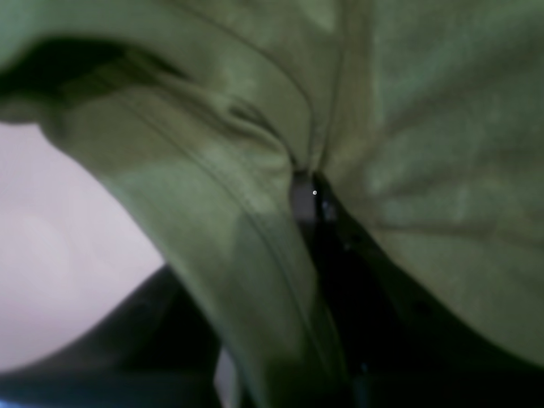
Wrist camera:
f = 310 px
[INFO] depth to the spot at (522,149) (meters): 0.104
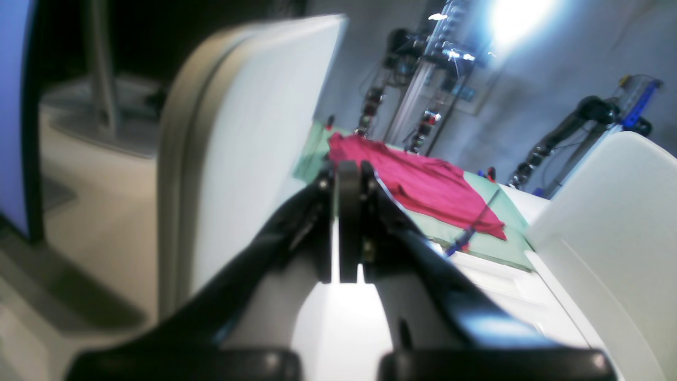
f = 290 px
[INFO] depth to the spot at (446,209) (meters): 1.005
